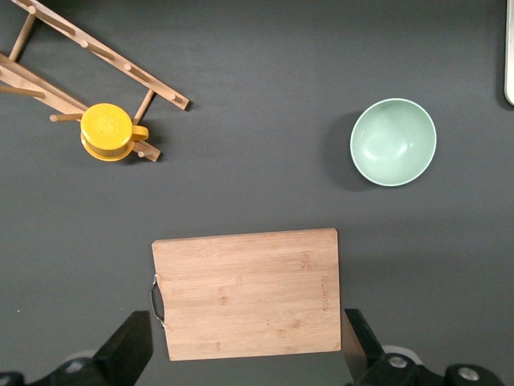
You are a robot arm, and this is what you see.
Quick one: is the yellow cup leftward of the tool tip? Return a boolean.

true

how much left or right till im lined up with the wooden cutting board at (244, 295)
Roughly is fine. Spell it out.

three centimetres to the left

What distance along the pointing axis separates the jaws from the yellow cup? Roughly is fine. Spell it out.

thirty-one centimetres

